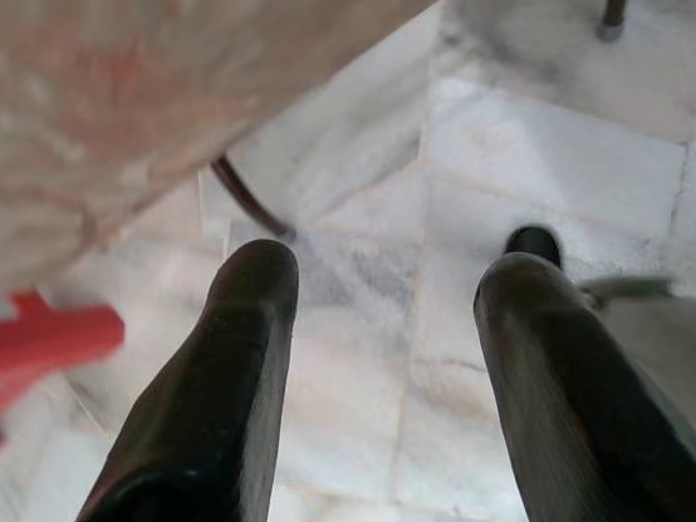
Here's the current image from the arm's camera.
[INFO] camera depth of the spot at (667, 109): 583 millimeters.
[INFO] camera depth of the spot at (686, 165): 585 millimeters.
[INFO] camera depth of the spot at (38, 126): 305 millimeters.
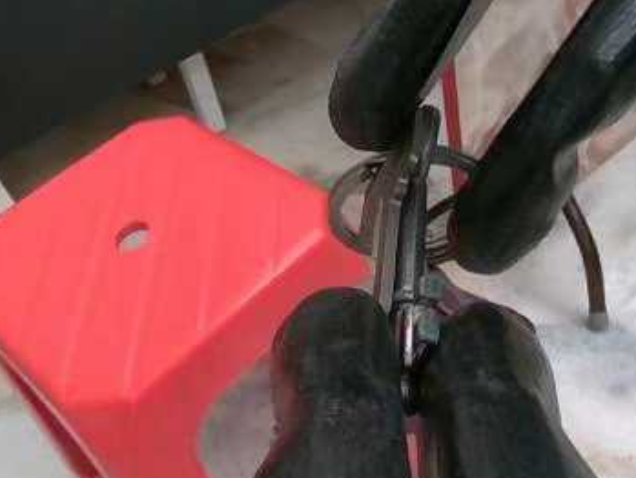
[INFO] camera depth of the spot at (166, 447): 528 millimeters.
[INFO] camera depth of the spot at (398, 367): 84 millimeters.
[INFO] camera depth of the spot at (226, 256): 571 millimeters.
